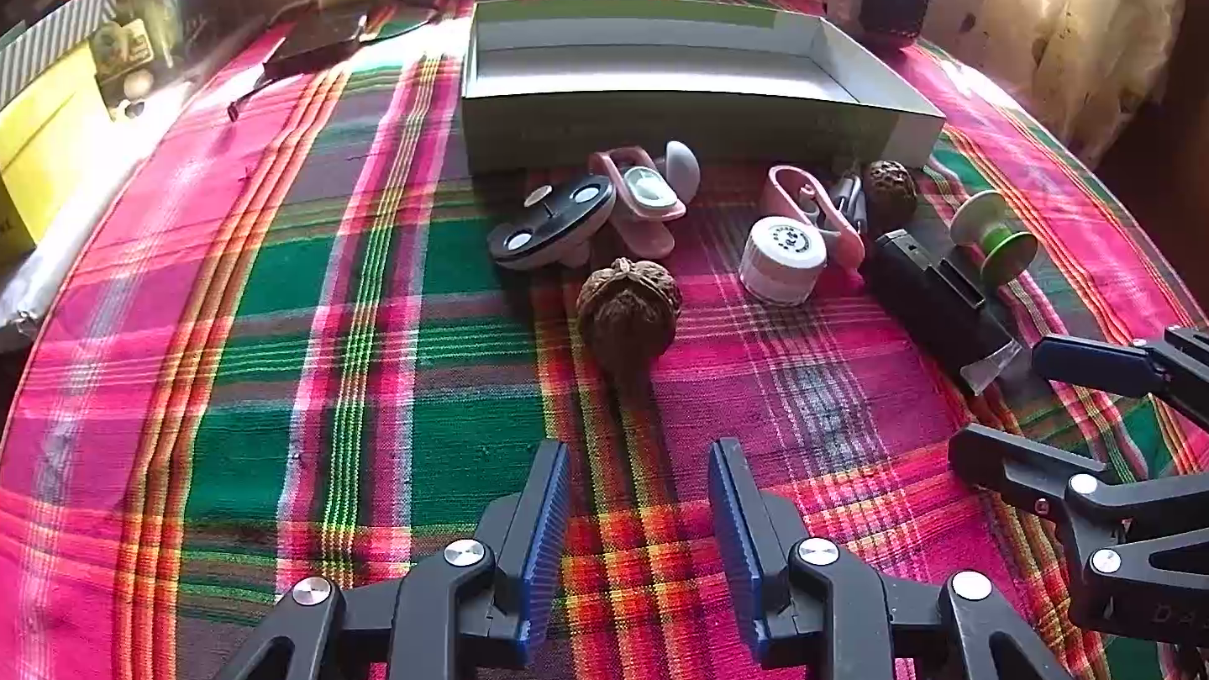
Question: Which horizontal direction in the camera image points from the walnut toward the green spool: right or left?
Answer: right

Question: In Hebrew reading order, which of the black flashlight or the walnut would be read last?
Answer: the walnut

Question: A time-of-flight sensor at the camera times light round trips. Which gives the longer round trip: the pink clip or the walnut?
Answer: the pink clip

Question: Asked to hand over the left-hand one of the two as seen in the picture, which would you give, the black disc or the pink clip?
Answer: the black disc

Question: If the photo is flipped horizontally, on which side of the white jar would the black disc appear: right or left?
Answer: right

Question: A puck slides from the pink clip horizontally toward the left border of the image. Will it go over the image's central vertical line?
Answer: yes

